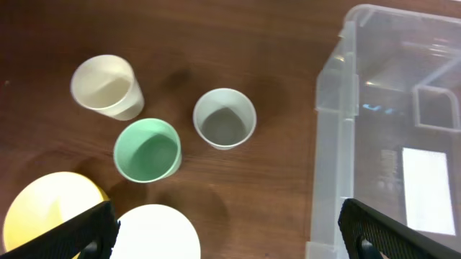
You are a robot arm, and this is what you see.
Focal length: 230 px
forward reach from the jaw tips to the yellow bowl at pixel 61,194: 7.3 inches
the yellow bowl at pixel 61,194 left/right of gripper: left
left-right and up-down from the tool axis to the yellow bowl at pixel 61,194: left by 9.5 inches; down by 6.2 inches
